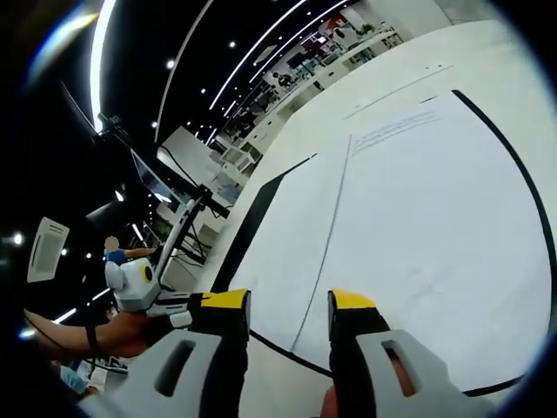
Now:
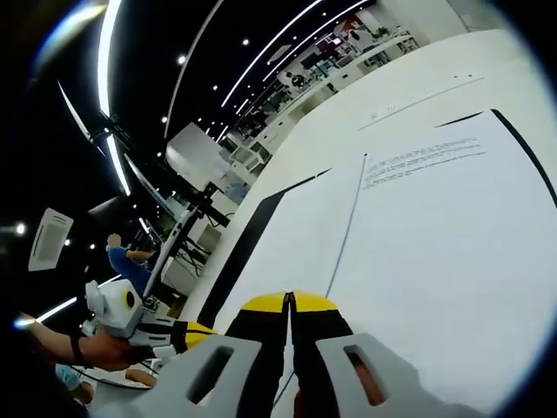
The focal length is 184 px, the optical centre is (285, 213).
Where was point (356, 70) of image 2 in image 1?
[342, 68]
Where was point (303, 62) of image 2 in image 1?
[289, 61]
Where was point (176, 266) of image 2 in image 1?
[175, 266]
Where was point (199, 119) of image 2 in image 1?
[188, 123]
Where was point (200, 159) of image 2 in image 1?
[191, 162]
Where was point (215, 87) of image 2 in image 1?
[203, 90]
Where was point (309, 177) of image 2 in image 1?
[304, 159]
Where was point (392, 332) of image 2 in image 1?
[386, 242]
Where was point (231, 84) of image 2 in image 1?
[219, 86]
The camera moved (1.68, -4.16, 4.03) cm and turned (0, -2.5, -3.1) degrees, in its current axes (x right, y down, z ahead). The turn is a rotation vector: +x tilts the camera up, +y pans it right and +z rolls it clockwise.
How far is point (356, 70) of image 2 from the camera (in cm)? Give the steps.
Same point in image 1: (342, 68)
Lens distortion: too large to triangulate
Estimated depth ≈ 145.9 cm
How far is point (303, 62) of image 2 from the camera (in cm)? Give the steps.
Same point in image 1: (289, 61)
Lens distortion: too large to triangulate
Estimated depth ≈ 397.1 cm
